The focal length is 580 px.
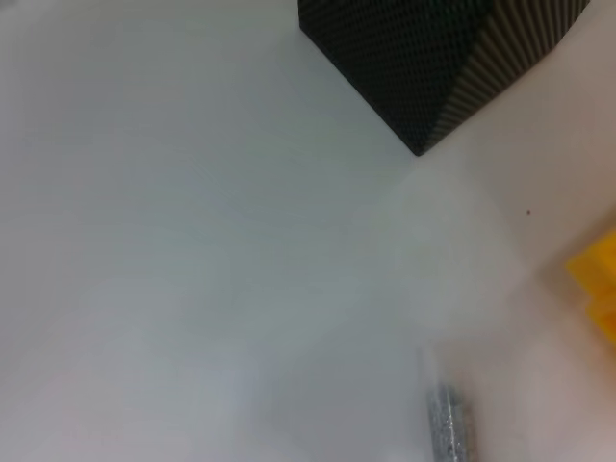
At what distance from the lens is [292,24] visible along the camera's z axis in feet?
0.750

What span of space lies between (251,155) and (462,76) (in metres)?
0.088

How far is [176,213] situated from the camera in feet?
0.706

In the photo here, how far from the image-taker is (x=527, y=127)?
0.219 m

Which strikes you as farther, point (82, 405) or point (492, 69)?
point (82, 405)

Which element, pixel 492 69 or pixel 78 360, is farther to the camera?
pixel 78 360

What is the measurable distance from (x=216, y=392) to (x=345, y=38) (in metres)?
0.129

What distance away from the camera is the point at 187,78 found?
0.225 metres

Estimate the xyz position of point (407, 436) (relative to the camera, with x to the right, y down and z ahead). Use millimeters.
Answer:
(31, 69, 198)

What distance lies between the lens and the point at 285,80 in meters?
0.224

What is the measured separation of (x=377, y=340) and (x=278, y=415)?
0.043 m

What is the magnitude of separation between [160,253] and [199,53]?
3.13 inches

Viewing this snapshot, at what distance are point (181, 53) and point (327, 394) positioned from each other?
0.458ft

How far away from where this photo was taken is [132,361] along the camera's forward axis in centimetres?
20.5

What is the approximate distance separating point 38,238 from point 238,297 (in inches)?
3.00

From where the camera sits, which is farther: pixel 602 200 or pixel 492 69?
pixel 602 200

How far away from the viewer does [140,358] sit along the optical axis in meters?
0.205

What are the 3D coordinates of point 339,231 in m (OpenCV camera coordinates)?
(0.009, 0.000, 0.212)

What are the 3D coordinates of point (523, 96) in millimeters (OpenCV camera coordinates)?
(79, -51, 222)

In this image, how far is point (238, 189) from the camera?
21.6cm

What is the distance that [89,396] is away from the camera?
203 mm
